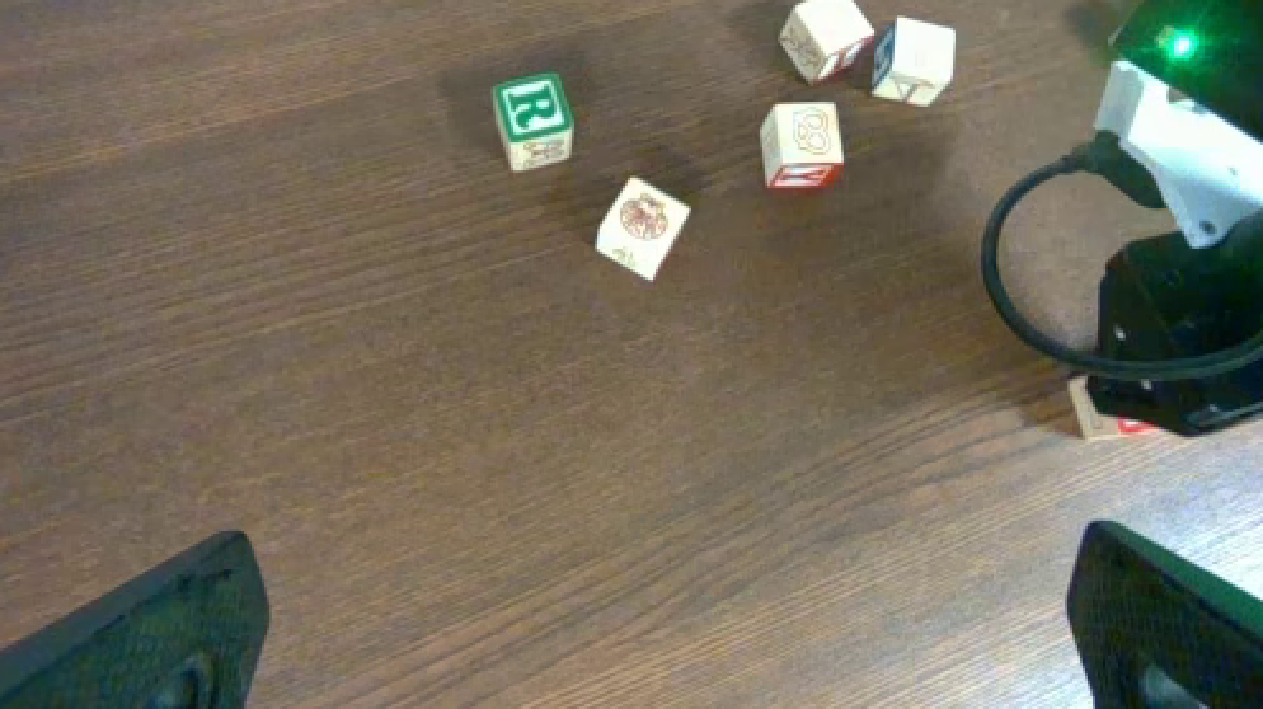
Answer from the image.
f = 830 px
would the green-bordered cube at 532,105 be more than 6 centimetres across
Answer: No.
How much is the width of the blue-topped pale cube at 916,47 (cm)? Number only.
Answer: 3.6
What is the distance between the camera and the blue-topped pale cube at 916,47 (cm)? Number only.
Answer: 40.5
